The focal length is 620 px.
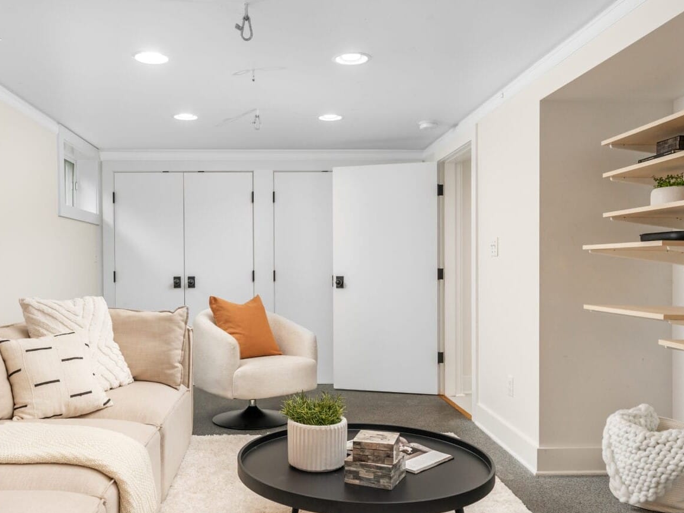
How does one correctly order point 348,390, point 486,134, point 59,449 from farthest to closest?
1. point 348,390
2. point 486,134
3. point 59,449

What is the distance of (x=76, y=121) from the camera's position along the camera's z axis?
439cm

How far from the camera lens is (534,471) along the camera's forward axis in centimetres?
326

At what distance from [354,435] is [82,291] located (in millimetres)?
3128

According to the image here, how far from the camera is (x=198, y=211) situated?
18.4 feet

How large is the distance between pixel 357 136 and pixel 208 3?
9.25 feet

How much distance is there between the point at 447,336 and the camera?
535 cm

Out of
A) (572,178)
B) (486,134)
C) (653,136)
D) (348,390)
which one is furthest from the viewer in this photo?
(348,390)

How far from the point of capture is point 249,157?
5.68 meters

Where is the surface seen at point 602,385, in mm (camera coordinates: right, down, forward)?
(1357, 682, 3338)

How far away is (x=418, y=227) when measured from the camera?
5.30 metres

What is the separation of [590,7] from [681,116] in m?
0.59

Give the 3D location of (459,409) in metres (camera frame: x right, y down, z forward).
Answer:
(0.88, 1.16, 4.73)

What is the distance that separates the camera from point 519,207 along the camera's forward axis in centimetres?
356

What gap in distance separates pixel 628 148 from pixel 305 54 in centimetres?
159

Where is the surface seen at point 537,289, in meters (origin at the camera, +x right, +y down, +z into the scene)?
(1.01, 0.18, 3.29)

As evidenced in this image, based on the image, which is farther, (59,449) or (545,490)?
(545,490)

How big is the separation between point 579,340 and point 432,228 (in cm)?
214

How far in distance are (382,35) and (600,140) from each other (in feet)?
4.27

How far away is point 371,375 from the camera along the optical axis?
17.2 feet

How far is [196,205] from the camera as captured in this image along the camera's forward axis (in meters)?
5.61

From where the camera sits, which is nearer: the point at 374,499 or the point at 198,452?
the point at 374,499
